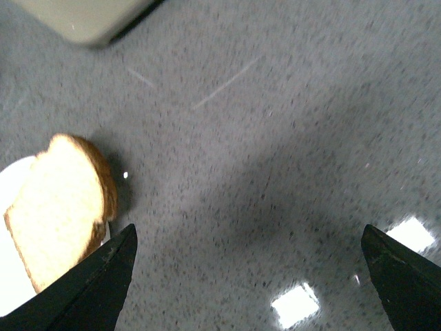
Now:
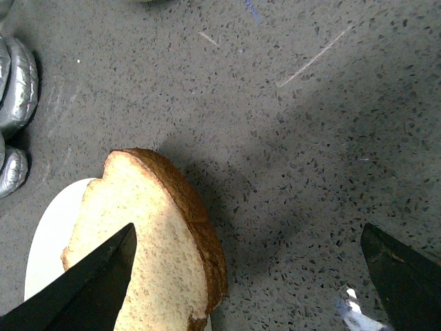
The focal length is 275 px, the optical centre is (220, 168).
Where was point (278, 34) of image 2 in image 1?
[162, 78]
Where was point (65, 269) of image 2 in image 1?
[7, 223]
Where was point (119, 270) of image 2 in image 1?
on the gripper
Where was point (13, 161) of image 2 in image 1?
out of view
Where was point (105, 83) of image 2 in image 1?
[52, 93]
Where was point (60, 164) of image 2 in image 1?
[7, 149]
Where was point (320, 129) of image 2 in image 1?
[178, 131]
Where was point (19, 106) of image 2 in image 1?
out of view
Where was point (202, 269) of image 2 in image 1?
[102, 195]
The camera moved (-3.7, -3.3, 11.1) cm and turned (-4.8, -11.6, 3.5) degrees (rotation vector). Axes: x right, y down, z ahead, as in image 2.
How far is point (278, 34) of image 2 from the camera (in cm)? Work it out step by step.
Match in image 1: (162, 78)
Lens distortion: small
Without the rotation = (162, 78) rotated by (4.8, 11.6, -3.5) degrees = (212, 56)
Parallax in x = 212 - 278 = -66 px
Pixels from centre = 212 - 220 = -8 px
Depth = (focal length * move right - pixels from centre * move ahead) / parallax = (275 * (-3.7) - (-8) * 11.1) / (-66) = (-1017.5 - (-88.8)) / (-66) = -928.7 / (-66) = 14.1 cm
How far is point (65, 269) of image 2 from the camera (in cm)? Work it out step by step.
Match in image 1: (7, 223)
Lens distortion: small
Without the rotation = (7, 223) rotated by (4.8, 11.6, -3.5) degrees = (89, 204)
Parallax in y = 204 - 269 = -65 px
Pixels from centre = 204 - 168 = 36 px
Depth = (focal length * move down - pixels from centre * move ahead) / parallax = (275 * (-3.3) - 36 * 11.1) / (-65) = (-907.5 - 399.6) / (-65) = -1307.1 / (-65) = 20.1 cm
